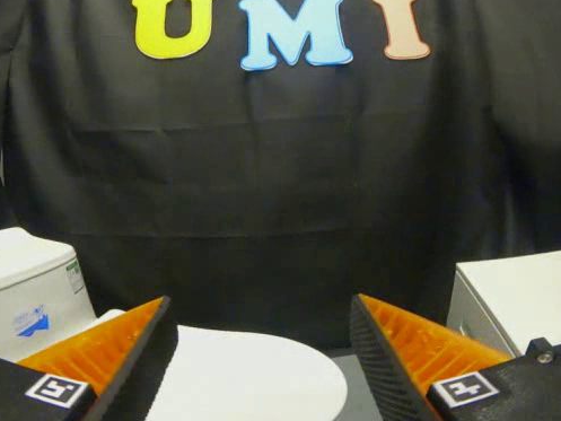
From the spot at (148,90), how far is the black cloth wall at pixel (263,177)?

49.4 centimetres

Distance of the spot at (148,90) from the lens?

107.6 centimetres

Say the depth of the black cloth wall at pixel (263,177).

111.0 centimetres

